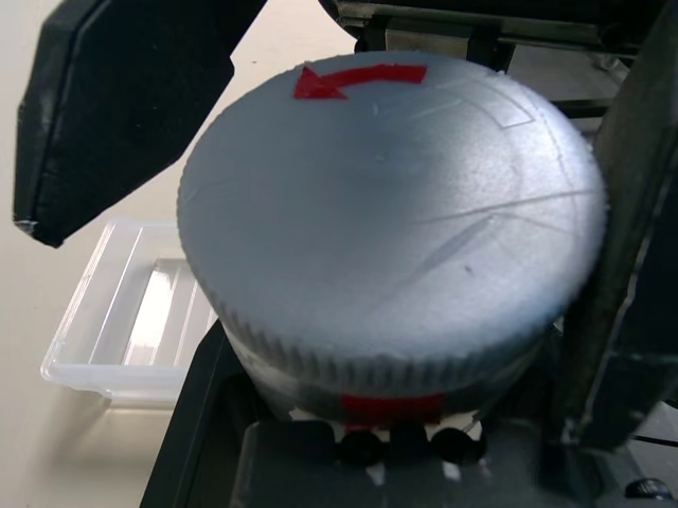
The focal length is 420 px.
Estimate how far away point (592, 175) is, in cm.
5.9
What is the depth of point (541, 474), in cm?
5.5
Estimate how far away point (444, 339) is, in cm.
4.8
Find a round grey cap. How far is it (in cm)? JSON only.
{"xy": [385, 237], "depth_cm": 5.5}
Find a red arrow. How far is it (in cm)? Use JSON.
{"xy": [311, 85], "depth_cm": 7.2}
